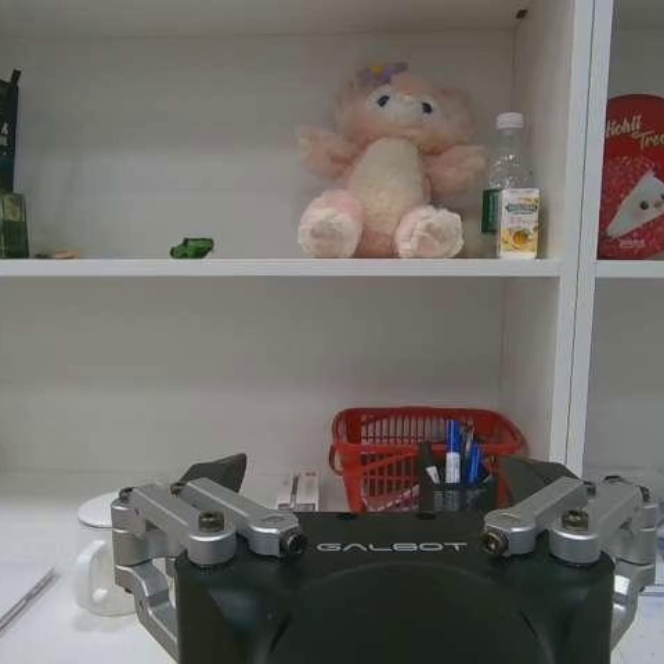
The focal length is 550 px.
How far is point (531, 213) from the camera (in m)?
0.623
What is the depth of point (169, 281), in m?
0.843
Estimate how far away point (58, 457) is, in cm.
90.1
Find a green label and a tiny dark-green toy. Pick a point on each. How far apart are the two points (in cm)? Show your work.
Green label: pixel (490, 212), depth: about 68.9 cm
Tiny dark-green toy: pixel (191, 248), depth: about 73.0 cm
Gap in the image plane: about 39.2 cm
Depth gap = 73.0 - 68.9 = 4.1 cm
Straight-line distance = sqrt(gap in the image plane^2 + depth gap^2) = sqrt(39.2^2 + 4.1^2) = 39.4 cm
